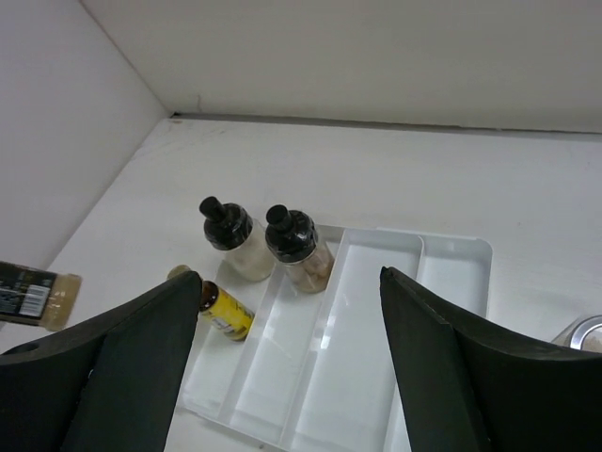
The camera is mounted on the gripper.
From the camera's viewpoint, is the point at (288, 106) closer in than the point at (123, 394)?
no

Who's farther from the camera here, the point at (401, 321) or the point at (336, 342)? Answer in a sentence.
The point at (336, 342) is further.

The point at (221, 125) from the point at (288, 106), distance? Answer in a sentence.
It comes to 15.6 centimetres.

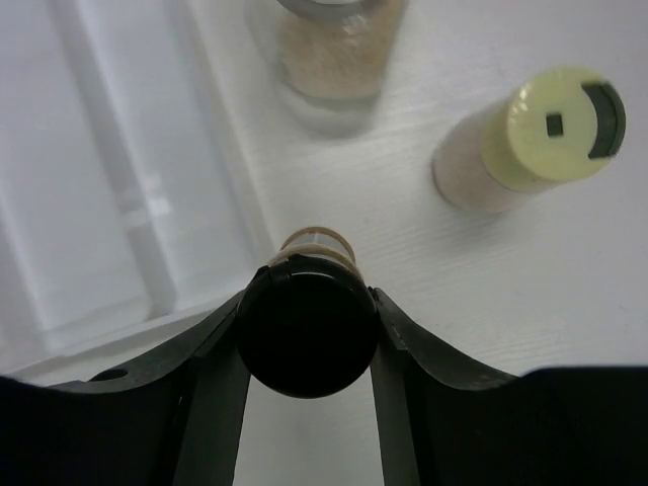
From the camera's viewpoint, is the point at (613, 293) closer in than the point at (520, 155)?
no

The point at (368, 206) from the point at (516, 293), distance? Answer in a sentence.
It comes to 11.5 centimetres.

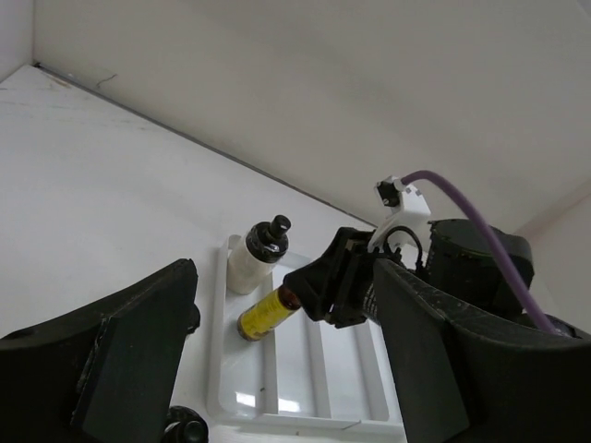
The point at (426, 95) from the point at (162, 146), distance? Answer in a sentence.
It comes to 50.3 centimetres.

